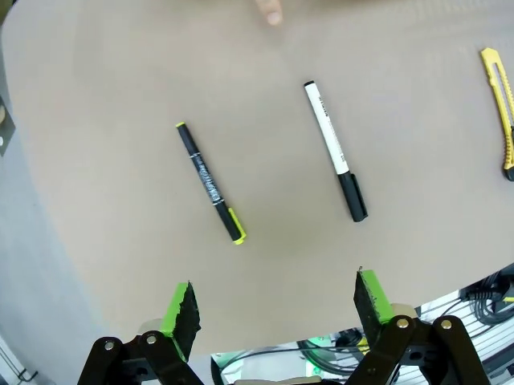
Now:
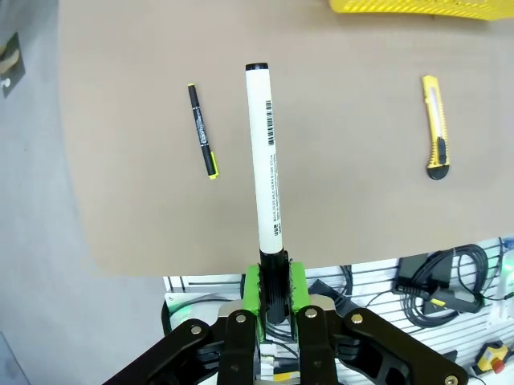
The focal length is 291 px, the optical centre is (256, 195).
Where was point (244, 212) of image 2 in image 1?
[289, 274]
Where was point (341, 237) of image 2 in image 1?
[414, 276]
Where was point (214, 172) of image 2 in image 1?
[239, 235]
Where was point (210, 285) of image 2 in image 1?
hidden
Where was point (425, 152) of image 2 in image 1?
[498, 149]
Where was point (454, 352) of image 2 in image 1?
out of view
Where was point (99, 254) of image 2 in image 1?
[125, 339]
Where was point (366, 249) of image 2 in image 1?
[443, 281]
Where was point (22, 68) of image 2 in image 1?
[10, 123]
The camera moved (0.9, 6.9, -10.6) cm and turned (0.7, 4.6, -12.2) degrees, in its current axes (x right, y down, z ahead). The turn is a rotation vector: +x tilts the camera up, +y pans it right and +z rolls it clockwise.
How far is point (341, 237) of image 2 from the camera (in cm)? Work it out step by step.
In image 1: (414, 276)
Lens distortion: too large to triangulate
Depth ≈ 40.4 cm
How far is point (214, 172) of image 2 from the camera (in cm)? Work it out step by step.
In image 1: (239, 235)
Lens distortion: small
Without the rotation = (239, 235) rotated by (-0.7, -4.6, 12.2) degrees = (207, 232)
Parallax in y = 232 - 172 = 60 px
Pixels from centre = 232 - 195 = 37 px
Depth = (focal length · move down - pixels from centre · move ahead) / parallax = (291 · 6.9 - 37 · (-10.6)) / 60 = (2007.9 - (-392.2)) / 60 = 2400.1 / 60 = 40.0 cm
